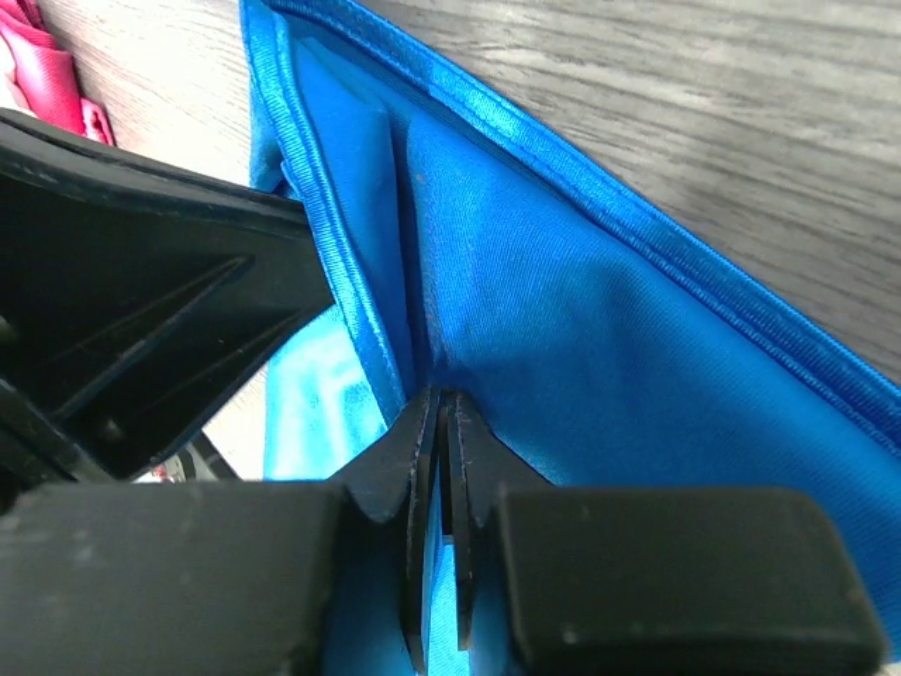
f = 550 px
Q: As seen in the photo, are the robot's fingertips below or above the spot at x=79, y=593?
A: The robot's fingertips appear above the spot at x=79, y=593 in the photo.
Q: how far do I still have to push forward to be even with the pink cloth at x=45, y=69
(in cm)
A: Around 21.1 centimetres to go.
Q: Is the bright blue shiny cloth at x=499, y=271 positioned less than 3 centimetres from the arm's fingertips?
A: No
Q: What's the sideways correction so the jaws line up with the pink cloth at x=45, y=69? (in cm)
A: Something like 21.3 centimetres to the left.
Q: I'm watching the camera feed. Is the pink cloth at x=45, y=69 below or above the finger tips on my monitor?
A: The pink cloth at x=45, y=69 appears above the finger tips in the camera image.
